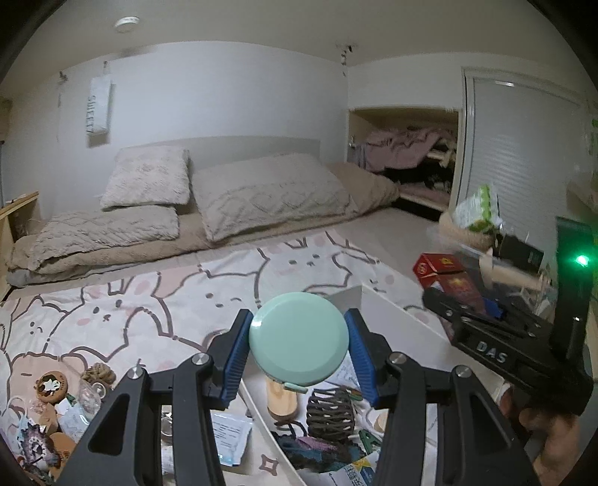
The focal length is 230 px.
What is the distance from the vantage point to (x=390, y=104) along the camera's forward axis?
3.337ft

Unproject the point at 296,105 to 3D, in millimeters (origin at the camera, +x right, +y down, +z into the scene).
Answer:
(1, -883, 1135)

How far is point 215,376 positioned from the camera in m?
0.07

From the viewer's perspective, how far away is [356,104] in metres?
1.22

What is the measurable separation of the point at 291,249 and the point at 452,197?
0.82m

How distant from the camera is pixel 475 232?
14.46 inches

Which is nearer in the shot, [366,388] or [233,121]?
[366,388]

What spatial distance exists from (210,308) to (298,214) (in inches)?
22.02

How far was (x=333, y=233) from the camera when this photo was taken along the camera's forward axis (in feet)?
2.77

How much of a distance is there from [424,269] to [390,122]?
1563 millimetres

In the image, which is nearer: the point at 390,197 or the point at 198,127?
the point at 198,127

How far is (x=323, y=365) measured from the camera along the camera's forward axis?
9.5cm

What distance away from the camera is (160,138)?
857 mm

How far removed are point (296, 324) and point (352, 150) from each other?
153.7 centimetres

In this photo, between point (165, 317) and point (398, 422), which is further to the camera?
point (165, 317)

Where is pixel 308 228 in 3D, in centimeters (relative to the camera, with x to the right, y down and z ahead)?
(4.8, -11.1, 91.8)

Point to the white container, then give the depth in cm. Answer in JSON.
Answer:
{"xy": [396, 310], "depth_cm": 33.5}

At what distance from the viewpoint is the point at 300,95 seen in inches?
43.81
